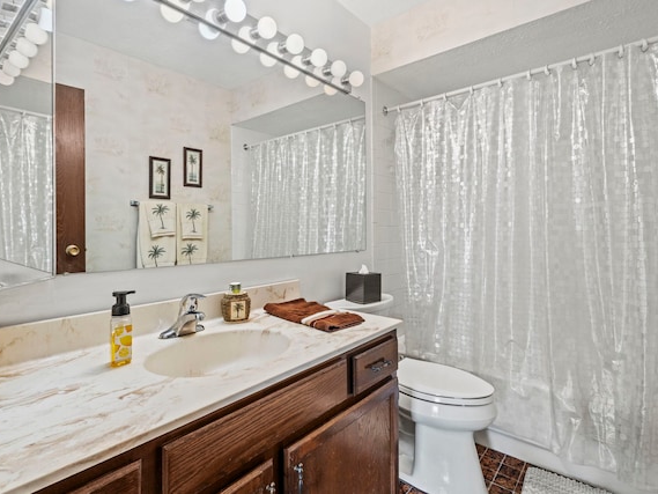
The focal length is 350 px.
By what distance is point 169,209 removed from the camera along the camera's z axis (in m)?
1.13

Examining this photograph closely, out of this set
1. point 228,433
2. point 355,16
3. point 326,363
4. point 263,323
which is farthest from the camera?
point 355,16

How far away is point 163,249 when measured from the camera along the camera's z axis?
1121 millimetres

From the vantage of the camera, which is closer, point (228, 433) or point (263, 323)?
point (228, 433)

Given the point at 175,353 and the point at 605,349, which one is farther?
the point at 605,349

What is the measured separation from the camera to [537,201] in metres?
1.73

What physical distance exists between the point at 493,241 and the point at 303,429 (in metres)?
1.44

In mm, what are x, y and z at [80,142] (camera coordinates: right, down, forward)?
(-695, -290, 962)

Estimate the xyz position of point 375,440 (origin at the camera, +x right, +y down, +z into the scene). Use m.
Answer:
(0.14, 0.60, 1.11)

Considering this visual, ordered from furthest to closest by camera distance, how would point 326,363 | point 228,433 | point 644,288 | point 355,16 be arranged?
point 355,16 > point 644,288 > point 326,363 > point 228,433

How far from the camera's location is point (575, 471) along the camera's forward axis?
1706mm

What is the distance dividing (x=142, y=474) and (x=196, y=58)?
1233 millimetres

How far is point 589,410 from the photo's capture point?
1.60 m

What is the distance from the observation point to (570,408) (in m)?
1.64

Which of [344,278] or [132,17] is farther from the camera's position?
[344,278]

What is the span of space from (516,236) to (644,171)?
530mm

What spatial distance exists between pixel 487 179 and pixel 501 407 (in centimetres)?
119

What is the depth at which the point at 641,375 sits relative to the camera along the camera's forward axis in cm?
147

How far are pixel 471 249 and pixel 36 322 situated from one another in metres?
1.84

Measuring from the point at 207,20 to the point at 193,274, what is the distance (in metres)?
0.91

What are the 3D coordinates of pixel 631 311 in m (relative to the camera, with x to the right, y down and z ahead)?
(1.22, 0.26, 1.48)

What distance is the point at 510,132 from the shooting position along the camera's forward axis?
1.79 meters

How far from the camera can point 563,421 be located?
5.41 ft
